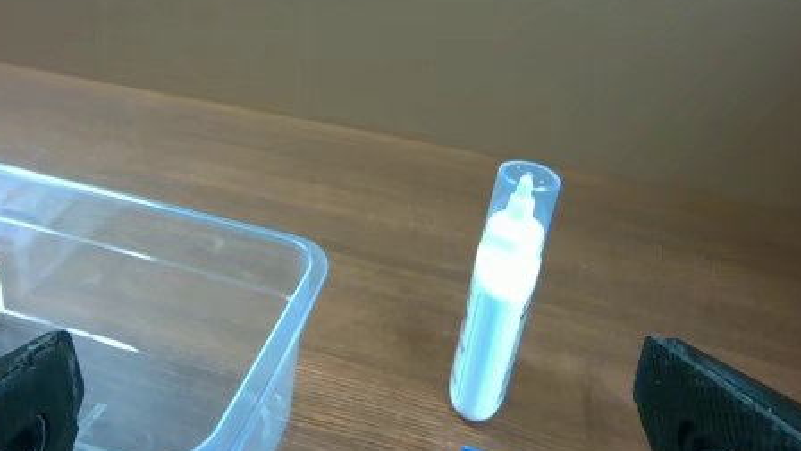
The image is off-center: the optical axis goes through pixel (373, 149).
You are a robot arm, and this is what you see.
Operator: Where does the bottle lie, in mm, relative to the point between the gripper's closed fingertips? Use camera axes x right, y down, z forward.
Robot: 71, -12, 176
